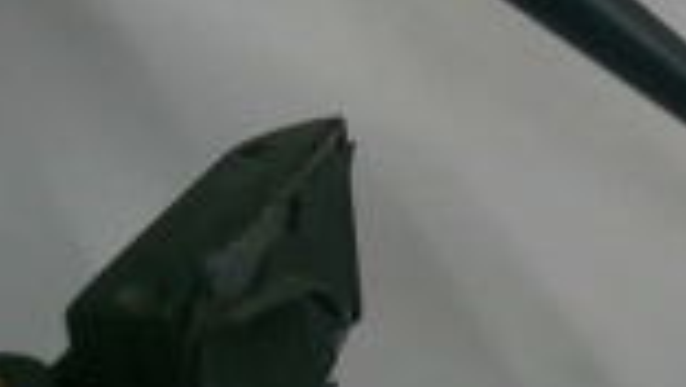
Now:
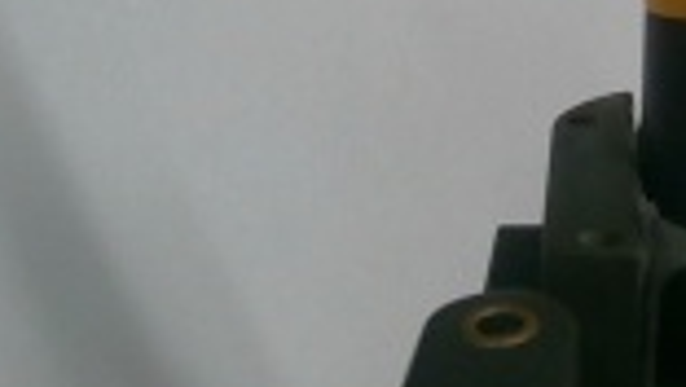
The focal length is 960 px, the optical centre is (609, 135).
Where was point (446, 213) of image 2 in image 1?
[424, 13]
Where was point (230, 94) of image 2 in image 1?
out of view
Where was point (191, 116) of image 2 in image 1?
out of view
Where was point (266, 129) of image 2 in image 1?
out of view
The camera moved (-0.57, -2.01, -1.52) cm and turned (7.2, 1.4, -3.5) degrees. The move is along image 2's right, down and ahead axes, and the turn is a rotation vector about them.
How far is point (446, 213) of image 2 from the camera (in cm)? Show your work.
Same point in image 1: (424, 13)
Lens distortion: small
With the camera's turn undone = (424, 13) rotated by (-7.2, -1.4, 3.5) degrees = (405, 122)
Shift in y = 122 - 213 = -91 px
Pixels from centre = 122 - 135 = -13 px
Depth = (focal length × move down - pixels from centre × move ahead) / shift = (960 × (-2.01) - (-13) × (-1.52)) / (-91) = (-1929.6 - 19.76) / (-91) = -1949.36 / (-91) = 21.4 cm
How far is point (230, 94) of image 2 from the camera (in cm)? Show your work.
Same point in image 1: out of view, so can't triangulate
Depth by eye ≈ 20.8 cm
